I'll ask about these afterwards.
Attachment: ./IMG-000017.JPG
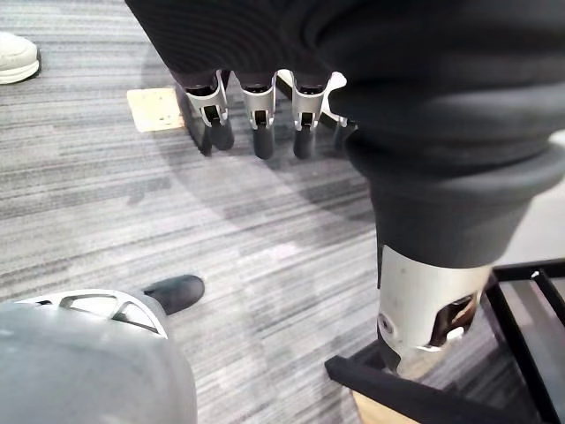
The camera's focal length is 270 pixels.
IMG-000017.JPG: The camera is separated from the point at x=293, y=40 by 68mm.
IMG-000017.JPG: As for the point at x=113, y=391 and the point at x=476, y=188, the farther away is the point at x=113, y=391.
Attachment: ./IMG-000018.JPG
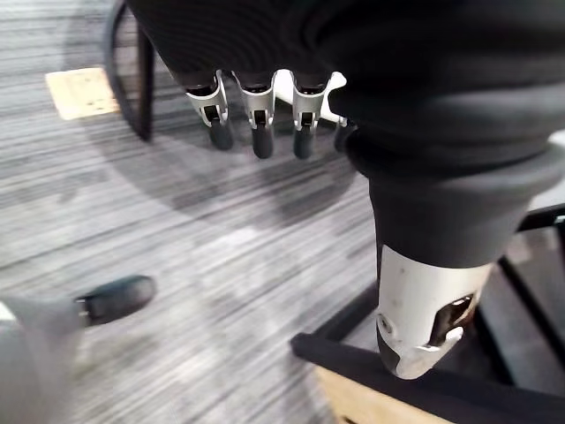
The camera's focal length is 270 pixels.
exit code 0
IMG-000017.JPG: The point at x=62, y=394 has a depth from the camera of 98mm.
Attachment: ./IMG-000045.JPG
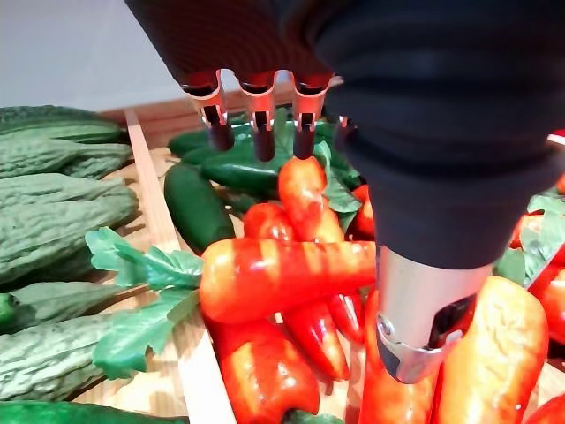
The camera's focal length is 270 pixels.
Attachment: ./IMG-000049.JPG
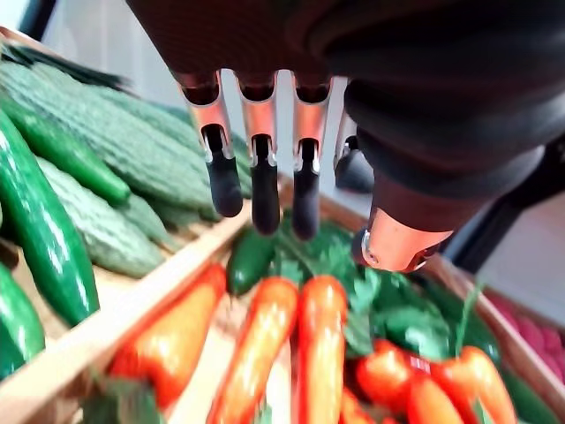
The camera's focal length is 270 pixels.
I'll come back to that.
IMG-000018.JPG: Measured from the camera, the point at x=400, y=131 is 51mm away.
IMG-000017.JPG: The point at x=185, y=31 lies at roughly 74mm from the camera.
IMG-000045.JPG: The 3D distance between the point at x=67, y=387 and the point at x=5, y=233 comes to 96mm.
